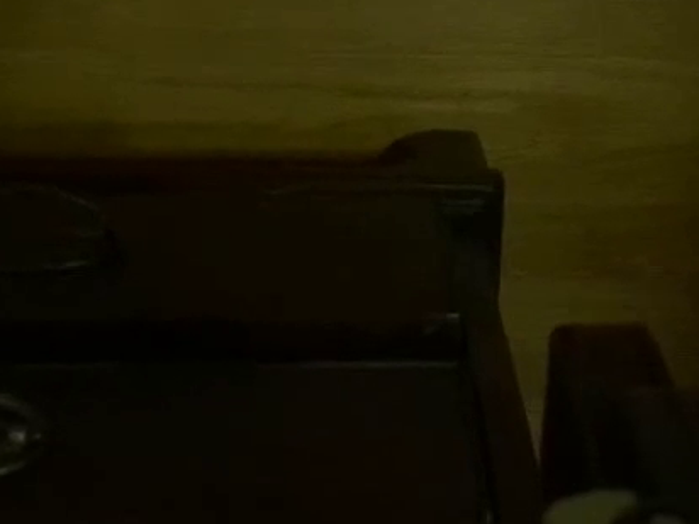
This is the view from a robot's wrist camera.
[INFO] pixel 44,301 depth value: 25 inches
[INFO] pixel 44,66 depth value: 36 inches
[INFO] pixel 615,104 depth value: 36 inches
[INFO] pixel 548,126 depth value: 37 inches
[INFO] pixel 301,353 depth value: 24 inches
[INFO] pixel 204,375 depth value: 23 inches
